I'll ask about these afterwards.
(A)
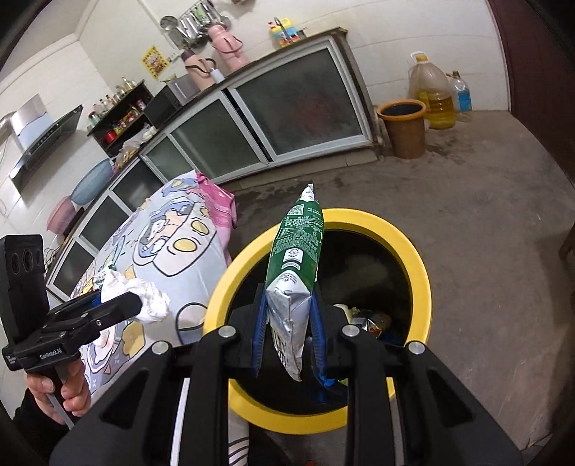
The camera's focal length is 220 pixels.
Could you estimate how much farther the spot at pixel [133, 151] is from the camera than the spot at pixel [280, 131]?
approximately 409 millimetres
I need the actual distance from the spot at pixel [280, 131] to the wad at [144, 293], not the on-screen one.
approximately 1201 millimetres
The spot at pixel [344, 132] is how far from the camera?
approximately 1051 millimetres
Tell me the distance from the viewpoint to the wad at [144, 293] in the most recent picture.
approximately 139 millimetres
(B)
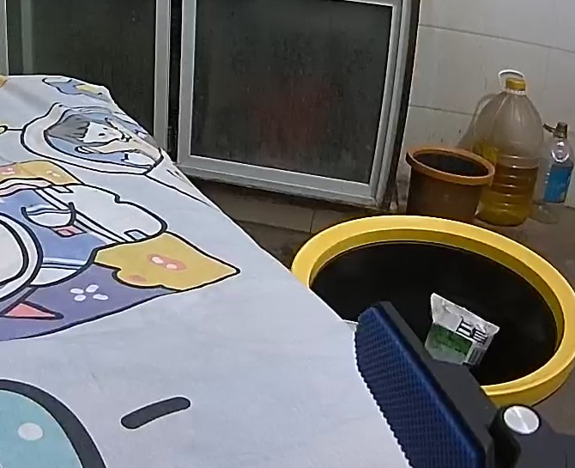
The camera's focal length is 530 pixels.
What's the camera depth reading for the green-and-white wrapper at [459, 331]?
approximately 534 millimetres
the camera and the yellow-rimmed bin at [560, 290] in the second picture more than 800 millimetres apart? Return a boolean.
false
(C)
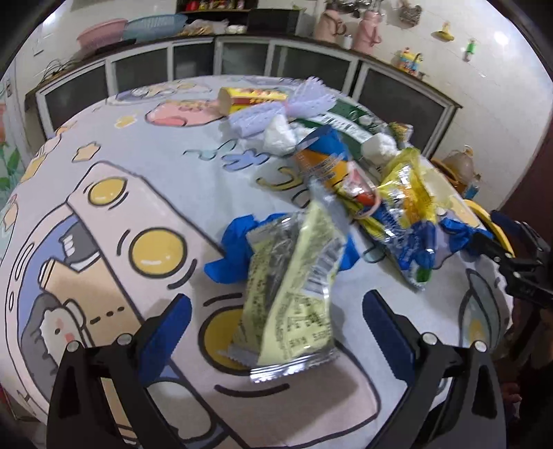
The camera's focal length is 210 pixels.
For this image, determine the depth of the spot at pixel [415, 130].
approximately 1017 millimetres
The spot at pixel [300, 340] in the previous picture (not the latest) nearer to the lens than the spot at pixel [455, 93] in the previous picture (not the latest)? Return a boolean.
true
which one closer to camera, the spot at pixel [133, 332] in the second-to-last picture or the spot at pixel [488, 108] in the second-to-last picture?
the spot at pixel [133, 332] in the second-to-last picture
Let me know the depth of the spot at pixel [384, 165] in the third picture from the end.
approximately 1053 millimetres
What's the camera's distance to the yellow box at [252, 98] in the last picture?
approximately 270 millimetres
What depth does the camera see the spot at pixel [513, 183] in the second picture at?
approximately 1727 millimetres
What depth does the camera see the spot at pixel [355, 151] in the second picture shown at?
approximately 1456 millimetres
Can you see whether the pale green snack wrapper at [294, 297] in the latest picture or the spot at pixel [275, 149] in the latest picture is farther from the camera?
the spot at pixel [275, 149] in the latest picture
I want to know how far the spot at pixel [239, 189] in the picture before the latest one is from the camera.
approximately 1557 millimetres
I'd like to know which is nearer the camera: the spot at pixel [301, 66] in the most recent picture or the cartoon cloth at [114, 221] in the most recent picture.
the cartoon cloth at [114, 221] in the most recent picture
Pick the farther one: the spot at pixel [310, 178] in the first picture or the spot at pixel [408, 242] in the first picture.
the spot at pixel [310, 178] in the first picture
